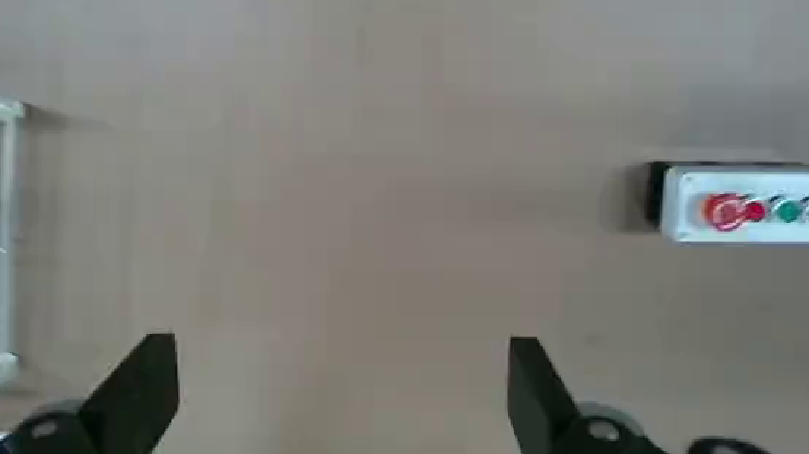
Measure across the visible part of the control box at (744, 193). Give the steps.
Actual size ~ 7.6 cm
Edges: (744, 165), (744, 243)
Size in the image = 243 - 165 = 78 px
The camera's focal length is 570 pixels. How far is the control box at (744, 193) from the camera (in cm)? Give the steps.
Depth = focal length * actual size / size in the image = 570 * 7.6 / 78 = 55.5 cm
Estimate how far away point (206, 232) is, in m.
0.627
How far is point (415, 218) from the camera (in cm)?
62.6
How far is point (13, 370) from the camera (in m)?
0.653
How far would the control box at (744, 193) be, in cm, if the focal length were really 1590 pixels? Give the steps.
Depth = focal length * actual size / size in the image = 1590 * 7.6 / 78 = 154.9 cm
